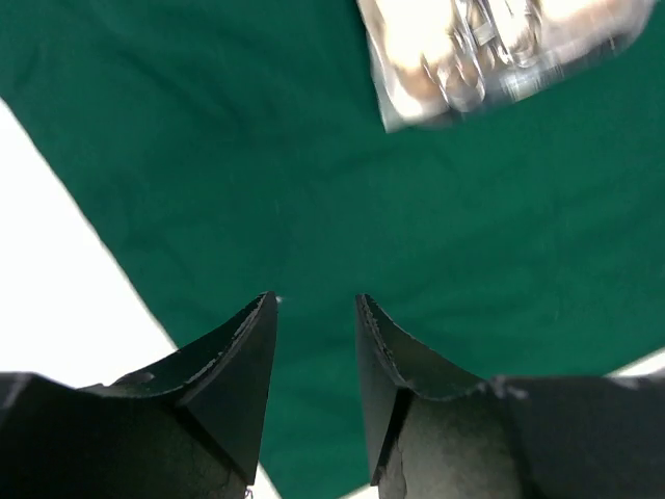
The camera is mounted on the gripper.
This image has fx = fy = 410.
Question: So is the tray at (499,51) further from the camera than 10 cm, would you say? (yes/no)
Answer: yes

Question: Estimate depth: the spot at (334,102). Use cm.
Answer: 24.6 cm

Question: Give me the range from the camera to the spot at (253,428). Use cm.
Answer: 10.3 cm

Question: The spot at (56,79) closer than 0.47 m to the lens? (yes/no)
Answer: yes

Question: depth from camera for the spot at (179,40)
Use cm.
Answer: 21.4 cm

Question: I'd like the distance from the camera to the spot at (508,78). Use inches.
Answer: 10.0 in

